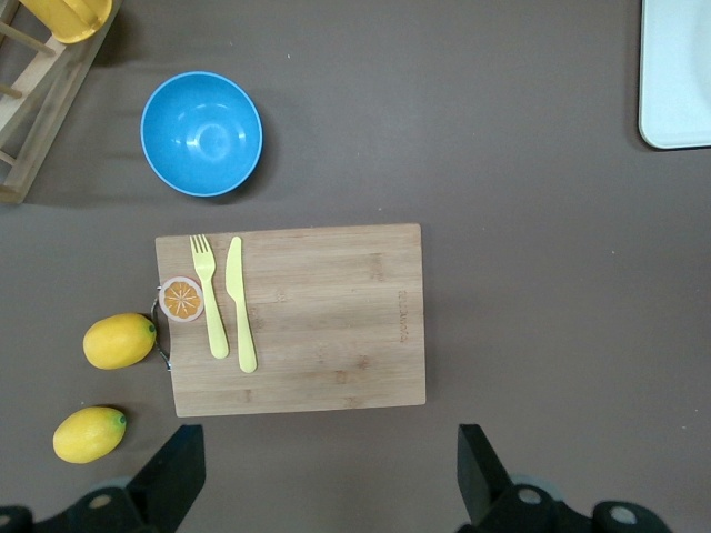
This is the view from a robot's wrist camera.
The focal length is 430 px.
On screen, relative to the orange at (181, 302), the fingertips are lower.
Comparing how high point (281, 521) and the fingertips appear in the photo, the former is lower.
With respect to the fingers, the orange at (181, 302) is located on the left.
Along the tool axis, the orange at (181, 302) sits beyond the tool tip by 0.376 metres.
